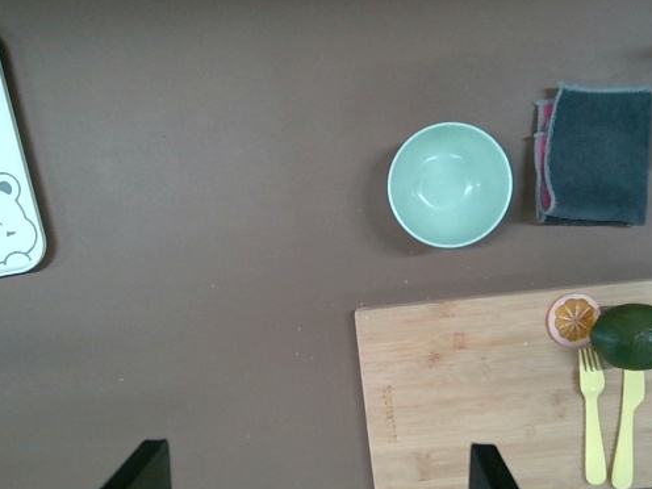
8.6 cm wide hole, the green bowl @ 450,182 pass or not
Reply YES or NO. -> NO.
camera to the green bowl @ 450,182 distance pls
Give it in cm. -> Around 53.0 cm.
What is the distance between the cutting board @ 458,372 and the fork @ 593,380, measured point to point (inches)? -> Approximately 5.7 in.
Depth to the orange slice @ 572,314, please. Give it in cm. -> Roughly 54.1 cm from the viewpoint.
